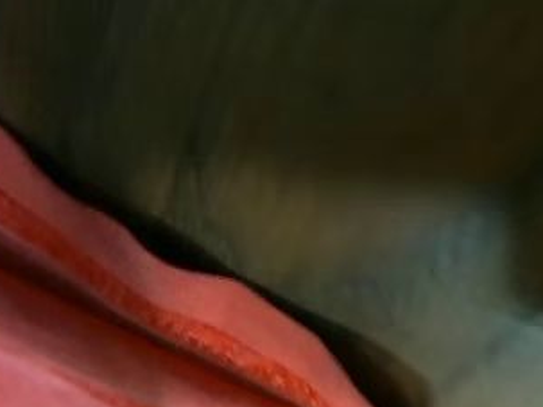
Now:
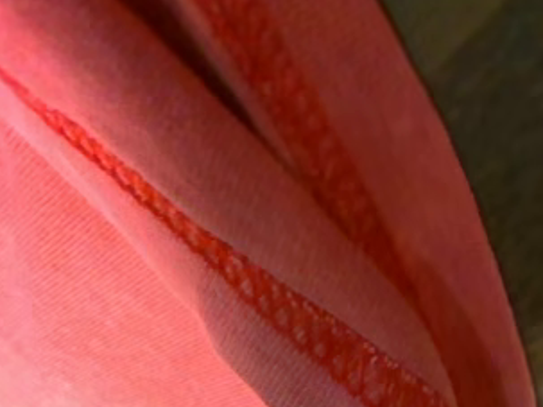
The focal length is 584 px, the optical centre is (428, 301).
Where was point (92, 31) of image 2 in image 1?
out of view
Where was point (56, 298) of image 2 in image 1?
out of view
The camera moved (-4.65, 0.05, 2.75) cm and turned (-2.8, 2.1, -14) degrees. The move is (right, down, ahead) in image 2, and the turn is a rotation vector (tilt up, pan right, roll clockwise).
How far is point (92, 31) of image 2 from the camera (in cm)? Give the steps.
Same point in image 1: out of view, so can't triangulate
Estimated depth ≈ 7.0 cm
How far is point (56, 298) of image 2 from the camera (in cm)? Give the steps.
Same point in image 1: out of view, so can't triangulate
Estimated depth ≈ 10.8 cm
